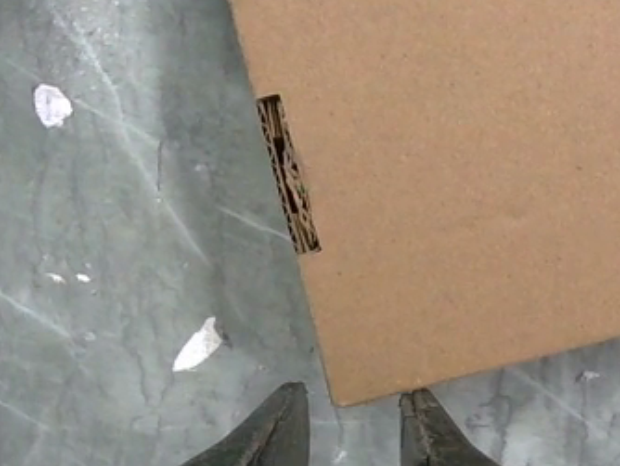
Q1. What depth would a depth sensor at the camera report for the point at (297, 429)? I need it in cm. Format: JSON
A1. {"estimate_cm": 13.8}

Q2. delta depth the point at (6, 435) vs the point at (405, 140)? I need it in cm. Format: JSON
A2. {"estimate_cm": 5.4}

Q3. What depth does the camera see the point at (58, 388) at? I need it in cm. Format: JSON
A3. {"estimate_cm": 19.2}

